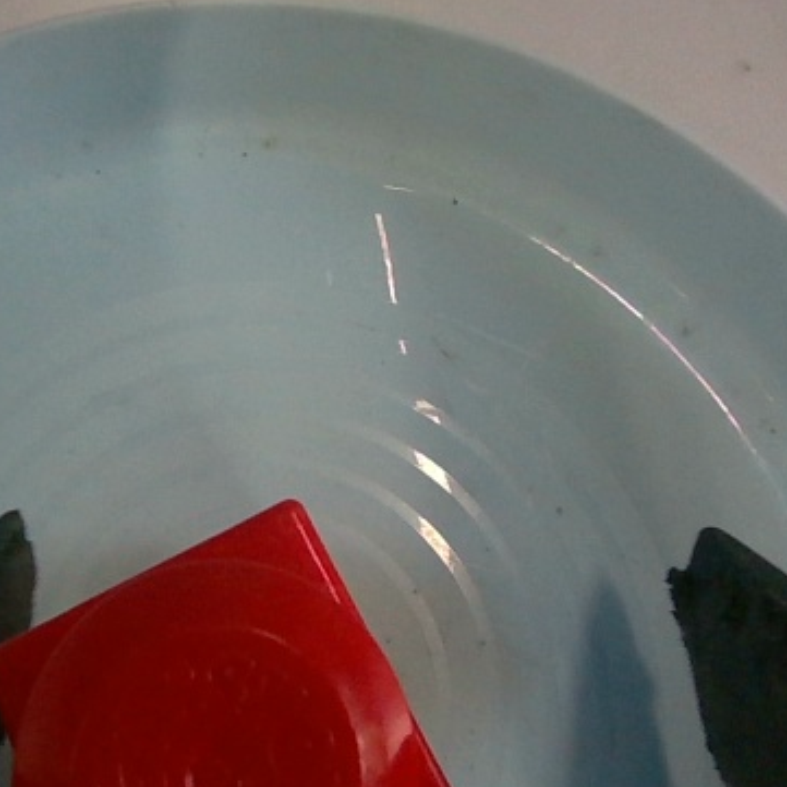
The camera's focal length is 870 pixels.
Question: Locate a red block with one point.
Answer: (219,687)

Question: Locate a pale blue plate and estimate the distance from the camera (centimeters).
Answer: (1,240), 12.6cm

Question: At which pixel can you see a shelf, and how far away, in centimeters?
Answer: Not in this picture

